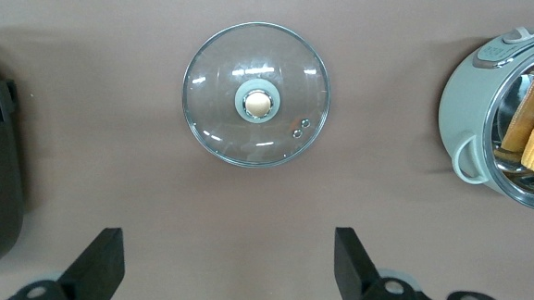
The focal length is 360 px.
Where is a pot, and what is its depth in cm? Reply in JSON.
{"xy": [472, 106], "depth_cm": 49.0}
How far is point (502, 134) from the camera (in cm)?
49.3
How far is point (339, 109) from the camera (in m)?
0.592
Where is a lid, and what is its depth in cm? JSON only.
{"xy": [257, 96], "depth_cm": 52.9}
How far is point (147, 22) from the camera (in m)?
0.564
